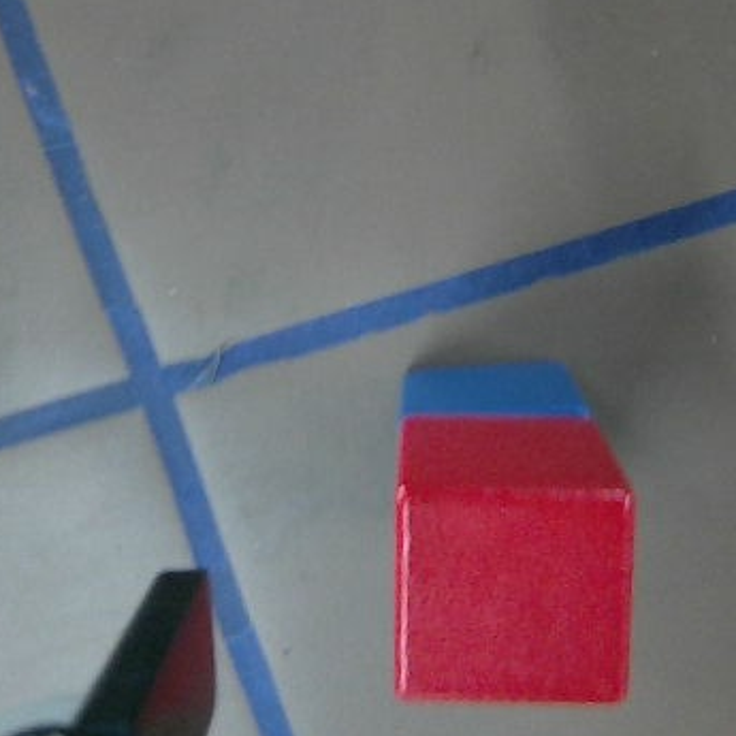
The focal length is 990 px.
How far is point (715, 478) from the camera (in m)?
0.304
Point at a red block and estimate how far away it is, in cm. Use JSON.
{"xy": [510, 504], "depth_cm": 19.8}
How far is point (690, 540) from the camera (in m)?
0.307
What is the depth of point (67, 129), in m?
0.289
